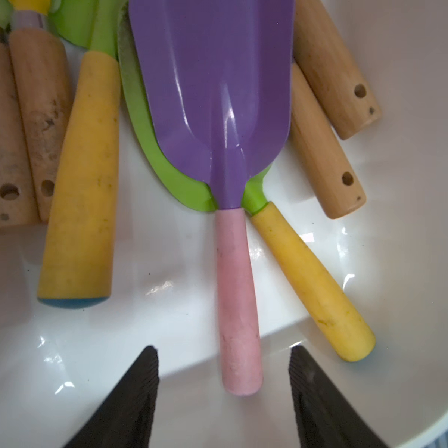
| finger-to-yellow handle @ 337,318 gap | 0.078 metres |
| TCP lateral offset to the pink handle @ 240,349 | right: 0.010 metres |
| end effector tip to the purple shovel distance | 0.126 metres |
| remaining stroke from the jaw tips to the pink handle @ 240,349 | 0.030 metres |
